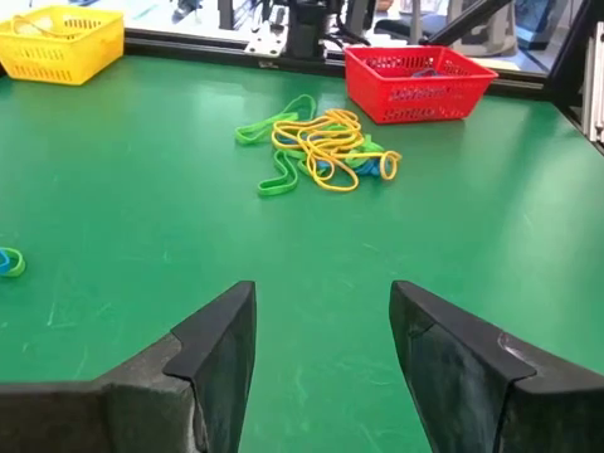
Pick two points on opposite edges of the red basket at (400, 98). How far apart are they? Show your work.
True span ≈ 15.9 cm
Opposite edges: (347, 84), (488, 84)
Span in the image = 488 − 347 = 141 px
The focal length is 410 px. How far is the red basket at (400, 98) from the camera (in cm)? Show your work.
Depth = focal length × true span / span in the image = 410 × 15.9 / 141 = 46.2 cm
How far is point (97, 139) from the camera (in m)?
0.395
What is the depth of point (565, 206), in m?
0.363
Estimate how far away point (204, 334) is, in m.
0.074
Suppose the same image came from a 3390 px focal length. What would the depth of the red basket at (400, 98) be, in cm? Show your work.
Depth = focal length × true span / span in the image = 3390 × 15.9 / 141 = 382.3 cm
